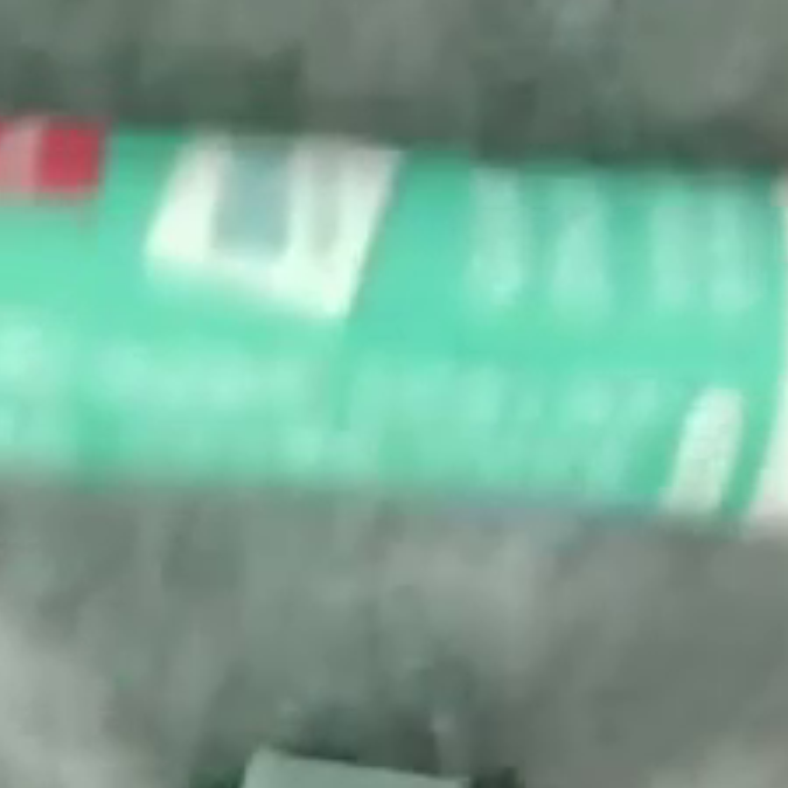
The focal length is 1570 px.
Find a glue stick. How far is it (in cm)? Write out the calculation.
Pixel: (222, 313)
Opposite edges: (202, 486), (230, 130)
Size in pixels = sqrt((230 - 202)^2 + (486 - 130)^2) = 357 px
True size ≈ 2.0 cm
Distance from the camera = focal length * true size / size in pixels = 1570 * 2.0 / 357 = 8.8 cm
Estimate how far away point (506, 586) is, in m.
0.115
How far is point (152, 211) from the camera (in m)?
0.087
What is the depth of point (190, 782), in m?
0.123
